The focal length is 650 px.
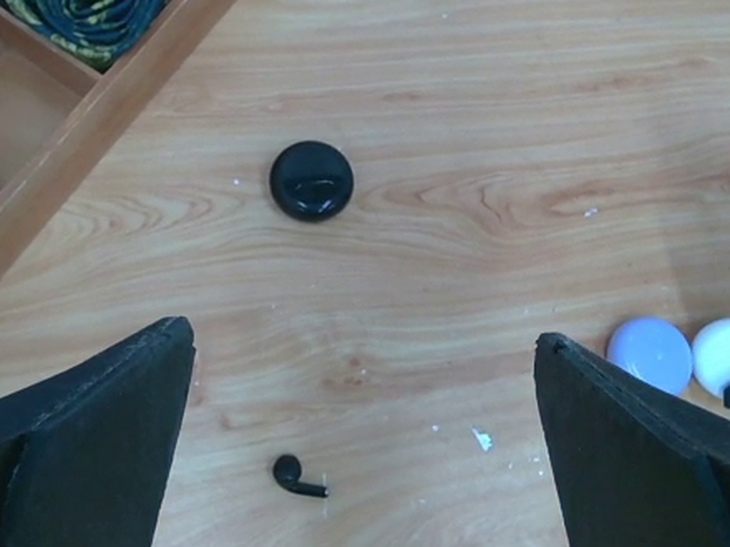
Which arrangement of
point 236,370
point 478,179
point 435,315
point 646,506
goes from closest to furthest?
point 646,506 < point 236,370 < point 435,315 < point 478,179

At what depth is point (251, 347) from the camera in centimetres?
36.4

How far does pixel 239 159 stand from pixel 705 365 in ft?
0.991

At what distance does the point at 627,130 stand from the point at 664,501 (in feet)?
1.294

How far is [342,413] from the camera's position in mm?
363

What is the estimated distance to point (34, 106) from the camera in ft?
1.229

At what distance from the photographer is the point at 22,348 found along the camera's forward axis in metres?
0.347

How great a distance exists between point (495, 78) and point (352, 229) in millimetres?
144

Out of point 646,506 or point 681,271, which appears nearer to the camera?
point 646,506

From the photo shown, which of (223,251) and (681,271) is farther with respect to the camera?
(681,271)

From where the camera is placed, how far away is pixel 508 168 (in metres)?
0.412

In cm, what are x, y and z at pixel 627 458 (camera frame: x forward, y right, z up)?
(9.6, 3.9, -2.7)

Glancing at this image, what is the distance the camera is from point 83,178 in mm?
373

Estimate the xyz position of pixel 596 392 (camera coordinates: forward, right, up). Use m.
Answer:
(0.108, 0.038, -0.020)

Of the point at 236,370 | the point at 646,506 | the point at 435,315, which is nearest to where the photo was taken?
the point at 646,506

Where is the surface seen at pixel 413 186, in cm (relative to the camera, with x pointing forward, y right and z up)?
(40.1, 3.0, 5.4)

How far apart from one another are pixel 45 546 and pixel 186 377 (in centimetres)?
6.7

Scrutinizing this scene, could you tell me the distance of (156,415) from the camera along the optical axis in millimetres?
127

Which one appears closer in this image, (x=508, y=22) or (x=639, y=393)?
(x=639, y=393)

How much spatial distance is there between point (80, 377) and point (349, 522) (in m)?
0.271

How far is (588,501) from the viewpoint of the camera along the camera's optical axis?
113 mm

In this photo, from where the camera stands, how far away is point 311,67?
1.346 ft

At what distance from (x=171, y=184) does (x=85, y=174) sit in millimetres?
49
